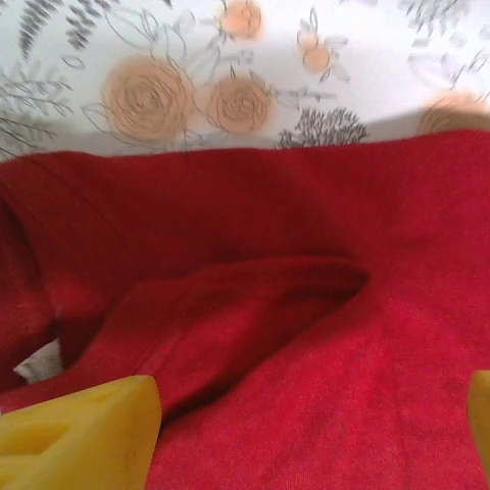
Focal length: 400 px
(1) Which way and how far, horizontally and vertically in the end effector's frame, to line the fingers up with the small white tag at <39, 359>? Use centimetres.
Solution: Left by 10.7 cm, down by 3.6 cm.
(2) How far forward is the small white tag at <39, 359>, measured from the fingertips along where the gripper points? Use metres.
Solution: 0.050 m.
